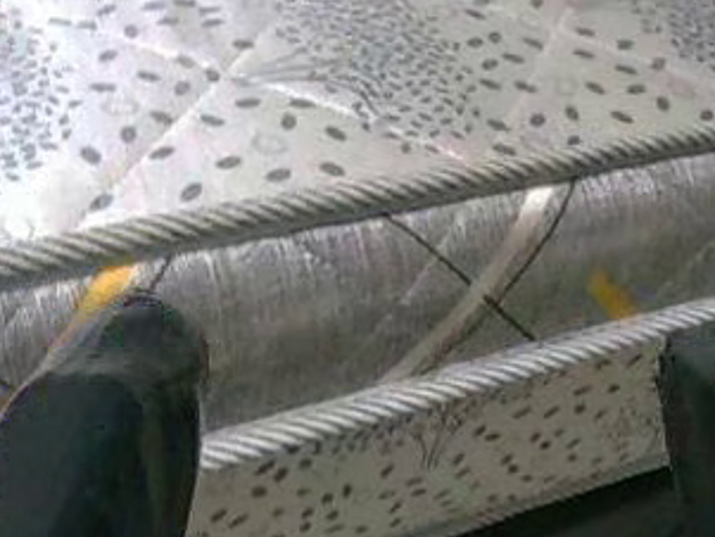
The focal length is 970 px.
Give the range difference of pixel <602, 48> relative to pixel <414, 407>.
6.1 cm

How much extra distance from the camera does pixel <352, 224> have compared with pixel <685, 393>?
20.9 cm

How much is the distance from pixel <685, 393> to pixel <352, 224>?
21.3 cm

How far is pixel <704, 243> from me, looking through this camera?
36.9 cm

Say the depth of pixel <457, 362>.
34.1 cm

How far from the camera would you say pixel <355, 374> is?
32.3 cm

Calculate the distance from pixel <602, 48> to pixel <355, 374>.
17.7 cm

